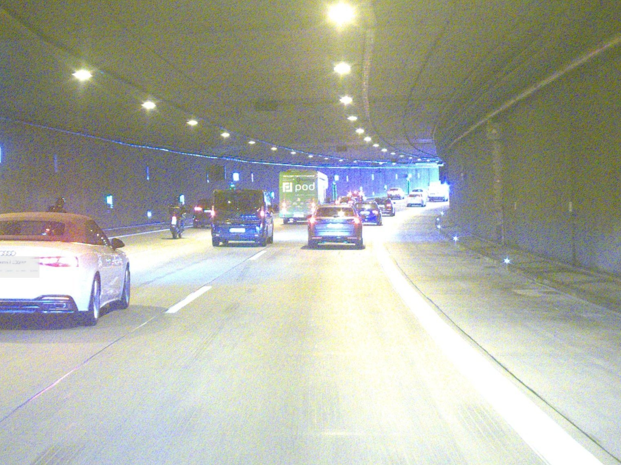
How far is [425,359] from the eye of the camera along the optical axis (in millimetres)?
14003

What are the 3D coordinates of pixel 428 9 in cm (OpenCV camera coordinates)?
(226, -424, 2665)

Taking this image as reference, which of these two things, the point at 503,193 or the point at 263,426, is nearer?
the point at 263,426

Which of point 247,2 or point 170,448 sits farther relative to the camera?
point 247,2

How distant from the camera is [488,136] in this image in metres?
52.0

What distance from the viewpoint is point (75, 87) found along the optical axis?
40.9 metres

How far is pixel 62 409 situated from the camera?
10473 millimetres

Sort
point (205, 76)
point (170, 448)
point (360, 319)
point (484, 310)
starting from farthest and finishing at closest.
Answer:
1. point (205, 76)
2. point (484, 310)
3. point (360, 319)
4. point (170, 448)

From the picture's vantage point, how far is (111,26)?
2741 cm

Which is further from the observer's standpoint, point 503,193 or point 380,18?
point 503,193

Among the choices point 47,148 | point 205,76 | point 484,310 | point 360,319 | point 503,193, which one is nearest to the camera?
point 360,319

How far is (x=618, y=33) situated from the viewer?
2488cm

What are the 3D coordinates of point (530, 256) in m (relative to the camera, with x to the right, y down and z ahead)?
(5.76, 0.63, 36.39)

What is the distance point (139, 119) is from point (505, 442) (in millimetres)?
49020

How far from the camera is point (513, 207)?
42523mm

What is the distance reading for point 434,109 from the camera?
5599 cm

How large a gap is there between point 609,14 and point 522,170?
1620 cm

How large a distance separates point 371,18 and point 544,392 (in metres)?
16.8

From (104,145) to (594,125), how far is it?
3621cm

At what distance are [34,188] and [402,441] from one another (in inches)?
1612

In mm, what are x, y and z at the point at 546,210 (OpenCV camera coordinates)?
(5873, -530, 34627)

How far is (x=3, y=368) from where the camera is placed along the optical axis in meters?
12.8

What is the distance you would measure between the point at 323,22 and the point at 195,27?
8.41ft
